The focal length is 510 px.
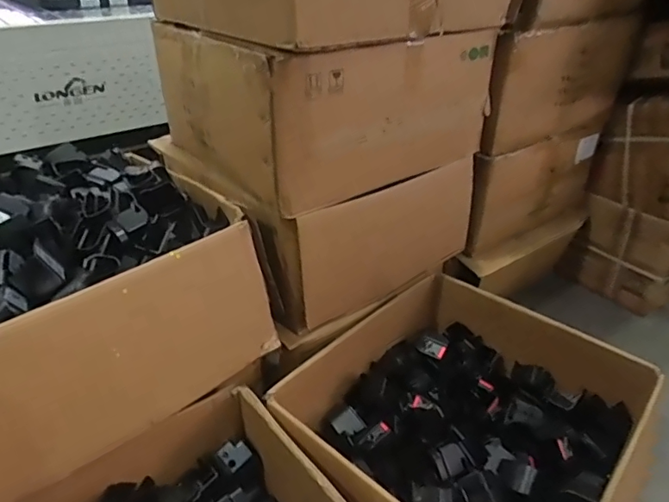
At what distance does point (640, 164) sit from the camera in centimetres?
147.1

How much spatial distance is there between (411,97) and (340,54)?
0.21 m

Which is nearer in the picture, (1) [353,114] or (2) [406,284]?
(1) [353,114]

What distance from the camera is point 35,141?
222.8cm

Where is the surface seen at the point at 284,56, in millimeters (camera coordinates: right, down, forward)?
(-76, -293, 770)

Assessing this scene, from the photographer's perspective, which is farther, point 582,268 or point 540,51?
point 582,268

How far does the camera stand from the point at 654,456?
58.20 inches

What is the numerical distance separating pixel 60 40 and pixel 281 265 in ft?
5.68

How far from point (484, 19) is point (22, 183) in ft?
3.28

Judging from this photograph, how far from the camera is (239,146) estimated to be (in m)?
0.94

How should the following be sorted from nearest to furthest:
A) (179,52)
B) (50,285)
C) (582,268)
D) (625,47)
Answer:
(50,285)
(179,52)
(625,47)
(582,268)

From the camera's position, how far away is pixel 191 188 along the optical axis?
1.10 meters

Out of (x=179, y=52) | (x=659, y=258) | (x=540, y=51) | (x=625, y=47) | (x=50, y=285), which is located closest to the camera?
(x=50, y=285)

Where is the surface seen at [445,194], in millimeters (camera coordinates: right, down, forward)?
(270, -137, 1242)

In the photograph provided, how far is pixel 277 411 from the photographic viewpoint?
3.011ft

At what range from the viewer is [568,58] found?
123.4 centimetres

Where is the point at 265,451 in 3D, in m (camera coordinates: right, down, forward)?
(-0.130, 0.380, 0.967)

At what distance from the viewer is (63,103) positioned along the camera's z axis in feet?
7.33

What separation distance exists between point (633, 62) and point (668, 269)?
0.70m

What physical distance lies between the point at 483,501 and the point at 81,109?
223.9cm

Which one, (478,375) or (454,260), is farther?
(454,260)

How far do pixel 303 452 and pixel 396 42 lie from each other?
2.364 ft

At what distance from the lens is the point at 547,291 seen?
1718 mm
